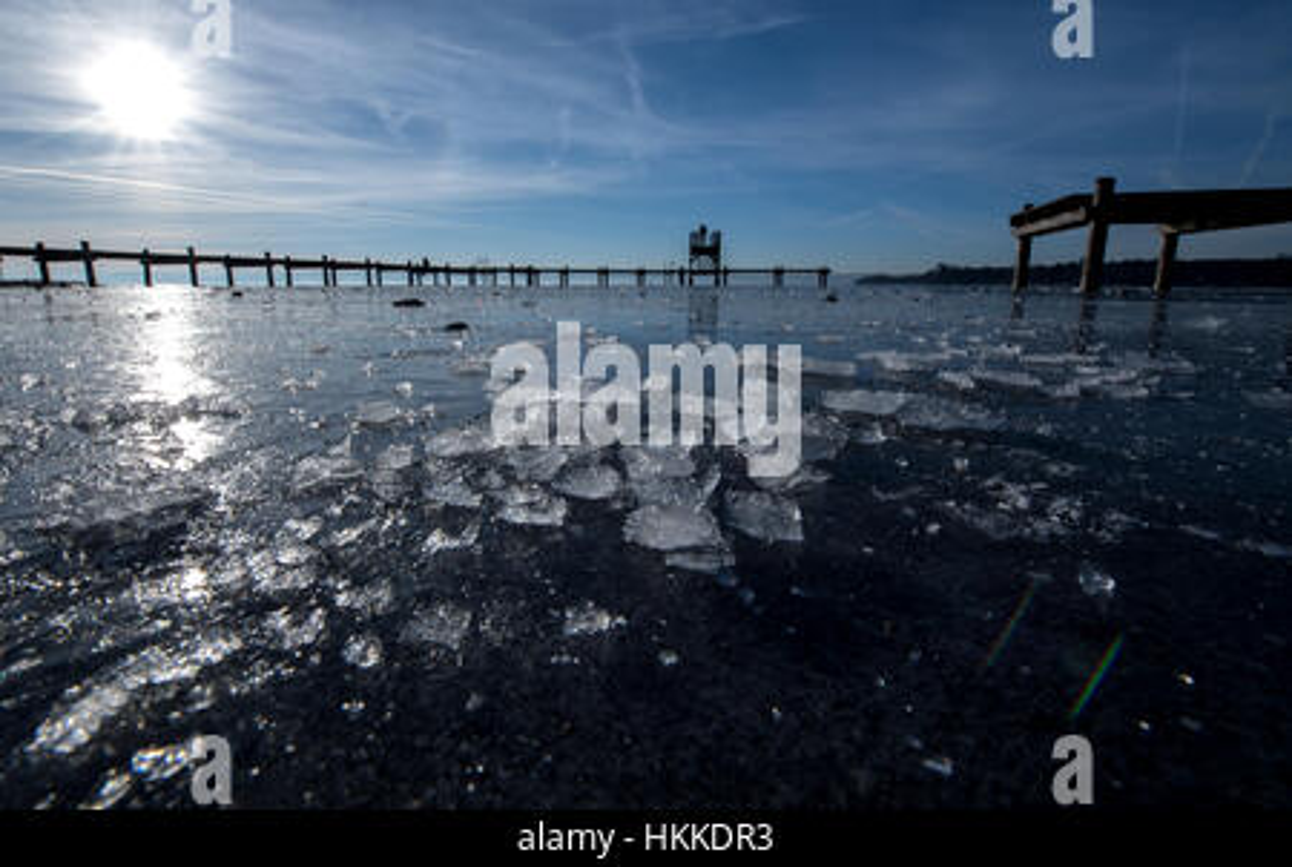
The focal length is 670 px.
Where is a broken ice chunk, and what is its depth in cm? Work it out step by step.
Location: (673, 529)
Endpoints: (624, 526), (719, 532)
Size in pixels = sqrt((719 - 624)^2 + (532 - 526)^2) = 95 px
True size: about 8.0 cm
Depth = focal length * true size / size in pixels = 670 * 8.0 / 95 = 56.4 cm
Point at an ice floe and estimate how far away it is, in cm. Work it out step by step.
Location: (765, 515)
Endpoints: (727, 503), (802, 529)
Size in pixels = sqrt((802 - 727)^2 + (529 - 503)^2) = 79 px
True size: about 7.0 cm
Depth = focal length * true size / size in pixels = 670 * 7.0 / 79 = 59.4 cm
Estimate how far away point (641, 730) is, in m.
0.384
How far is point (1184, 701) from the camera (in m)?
0.397
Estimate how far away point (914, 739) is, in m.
0.381
